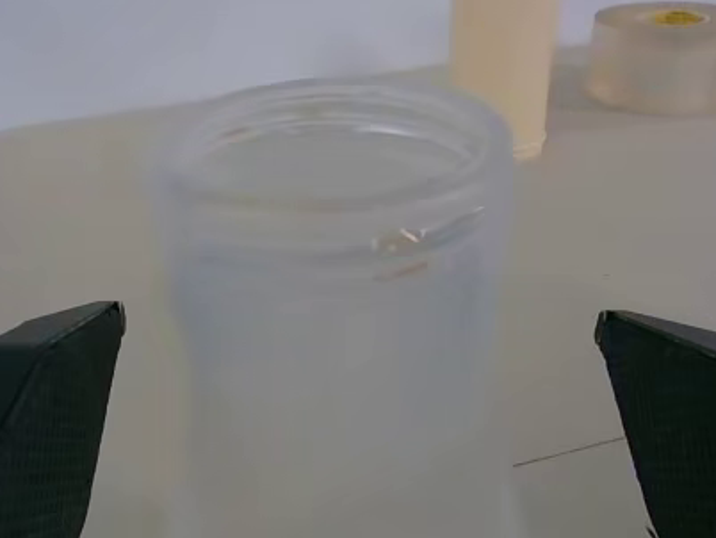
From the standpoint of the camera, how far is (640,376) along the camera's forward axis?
0.306ft

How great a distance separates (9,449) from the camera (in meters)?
0.06

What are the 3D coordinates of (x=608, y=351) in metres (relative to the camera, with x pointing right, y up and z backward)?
(0.036, -0.012, -0.102)

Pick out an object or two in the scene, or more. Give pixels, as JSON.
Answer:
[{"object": "bottle", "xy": [342, 394]}]

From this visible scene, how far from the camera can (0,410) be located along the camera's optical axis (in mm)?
62

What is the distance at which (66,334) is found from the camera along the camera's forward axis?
78mm

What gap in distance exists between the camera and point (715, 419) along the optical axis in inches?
2.98

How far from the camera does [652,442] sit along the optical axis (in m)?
0.09

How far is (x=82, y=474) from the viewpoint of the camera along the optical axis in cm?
8.2

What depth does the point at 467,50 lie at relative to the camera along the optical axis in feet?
1.29

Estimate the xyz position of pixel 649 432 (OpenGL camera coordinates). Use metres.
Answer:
(0.037, -0.021, -0.090)
